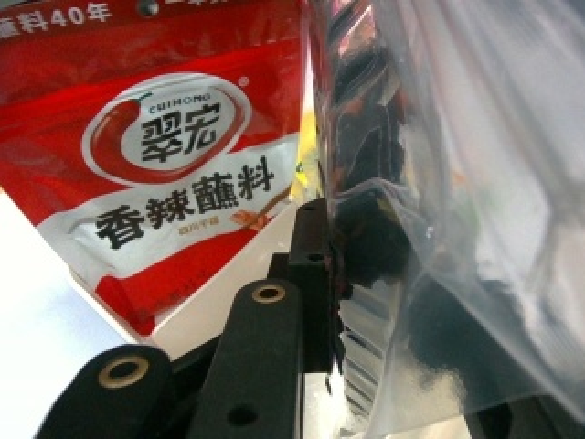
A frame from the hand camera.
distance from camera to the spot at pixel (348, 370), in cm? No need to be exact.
9
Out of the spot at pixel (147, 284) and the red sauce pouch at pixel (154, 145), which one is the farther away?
spot at pixel (147, 284)
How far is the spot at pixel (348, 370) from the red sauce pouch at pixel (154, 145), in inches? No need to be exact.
6
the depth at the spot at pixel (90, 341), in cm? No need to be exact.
30
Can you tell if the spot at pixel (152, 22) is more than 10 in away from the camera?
nope
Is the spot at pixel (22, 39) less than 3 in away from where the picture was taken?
nope
